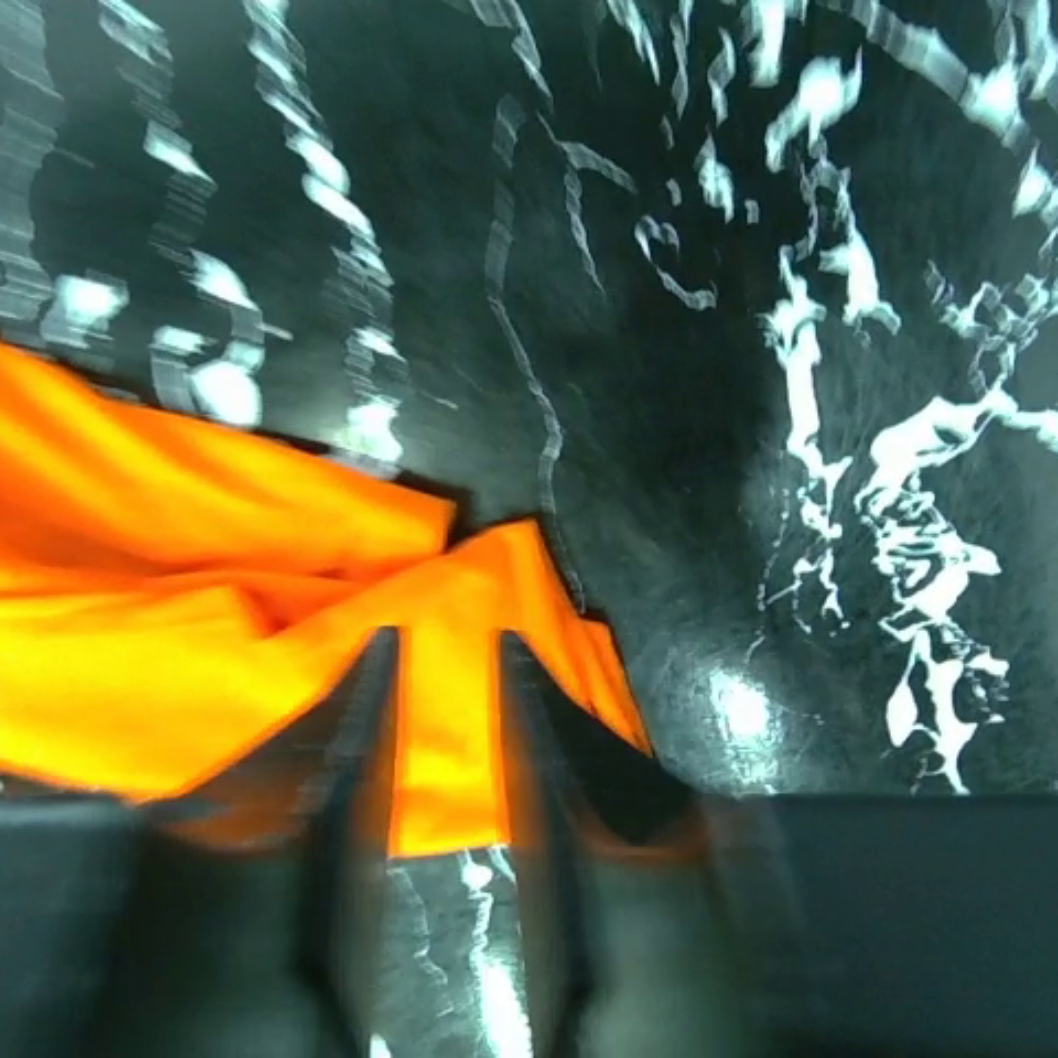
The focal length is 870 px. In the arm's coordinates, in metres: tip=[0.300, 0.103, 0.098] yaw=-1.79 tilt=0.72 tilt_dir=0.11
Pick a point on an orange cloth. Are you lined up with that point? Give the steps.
Orange cloth: pixel (14, 571)
Where the gripper would land if lowered straight down: (528, 560)
Error right in the image ≈ -0.135 m
Error up in the image ≈ -0.005 m
Image right, in the arm's axes = (cos(yaw), sin(yaw)) = (cos(-1.79), sin(-1.79)) = (-0.217, -0.976)
Image up, in the arm's axes = (-sin(yaw), cos(yaw)) = (0.976, -0.217)
Move = error right × image right + error up × image up = -0.135 × (-0.217, -0.976) + (-0.005) × (0.976, -0.217) = (0.024, 0.133) m
Target = tip + move = (0.300, 0.103) + (0.024, 0.133) = (0.324, 0.236) m
Distance to move = √(0.024² + 0.133²) = 0.135 m
Lined up (within 0.02 m)? 0.135 ≥ 0.02, so no
